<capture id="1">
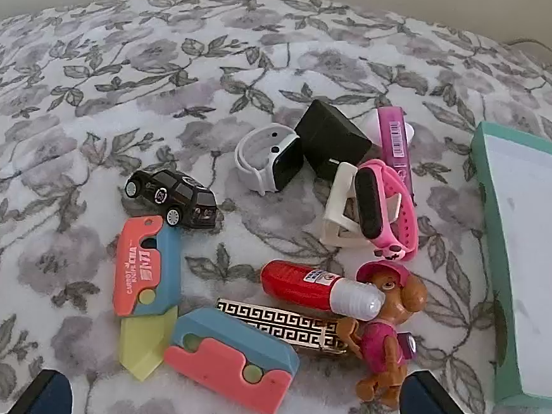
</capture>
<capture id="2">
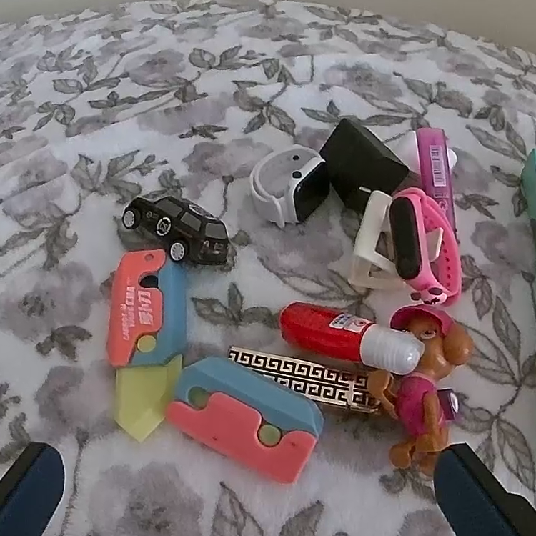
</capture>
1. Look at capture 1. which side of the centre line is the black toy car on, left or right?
left
